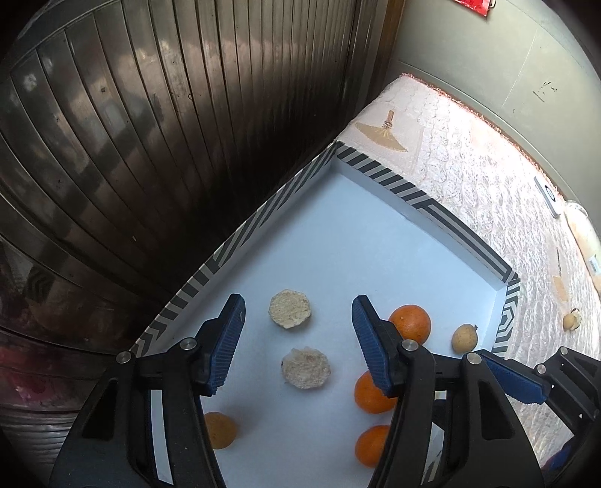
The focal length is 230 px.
camera to the surface at (296, 87) distance pls
Report lengths in cm.
Answer: 31.7
Which is farther out, the surface at (411, 128) or the striped-rim tray seen at (443, 210)?
Answer: surface at (411, 128)
Which object has the greater depth, the surface at (450, 162) or the surface at (269, 379)?
Answer: surface at (450, 162)
If I'm looking through this camera, how far away is the surface at (369, 225), in cm?
Answer: 19.5
What's the depth of the surface at (184, 190) in this frame, in cm?
Answer: 23.5
